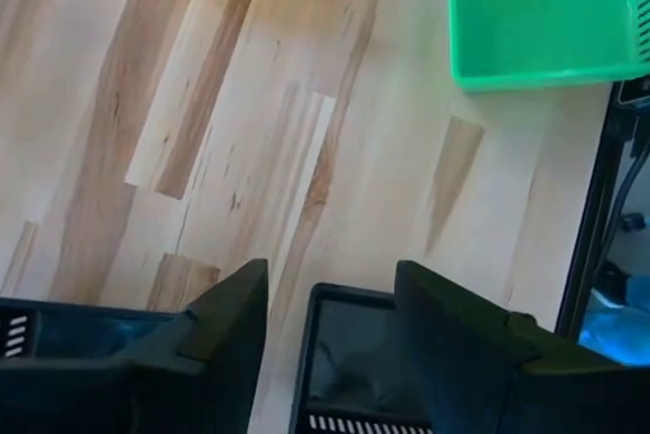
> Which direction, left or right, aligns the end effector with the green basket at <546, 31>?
Right
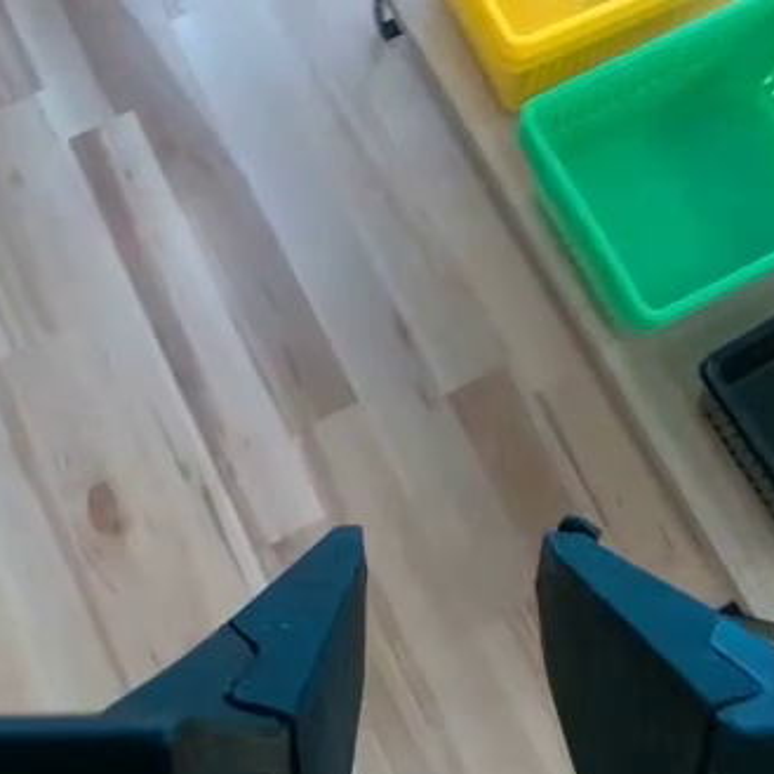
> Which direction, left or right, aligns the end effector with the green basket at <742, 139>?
Right
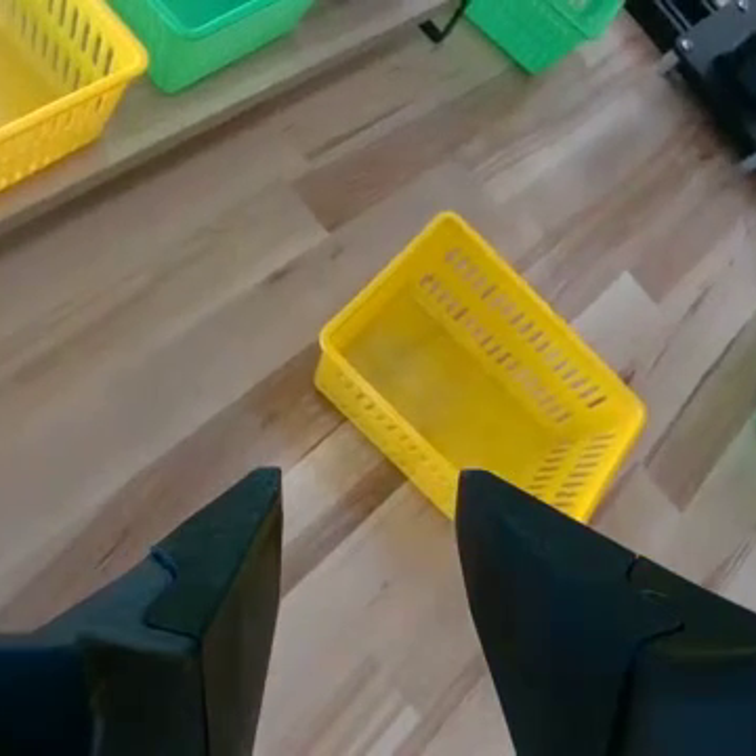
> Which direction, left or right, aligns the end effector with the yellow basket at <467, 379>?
Right
